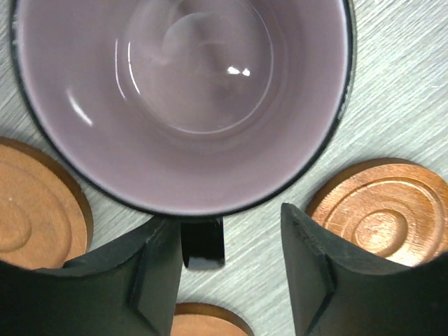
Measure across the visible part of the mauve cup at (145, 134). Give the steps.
Real size ~ 8.1 cm
Endpoints: (45, 134), (332, 134)
Size in pixels = 332 - 45 = 287 px
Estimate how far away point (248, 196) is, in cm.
9.2
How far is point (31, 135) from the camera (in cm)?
17.3
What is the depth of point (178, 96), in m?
0.17
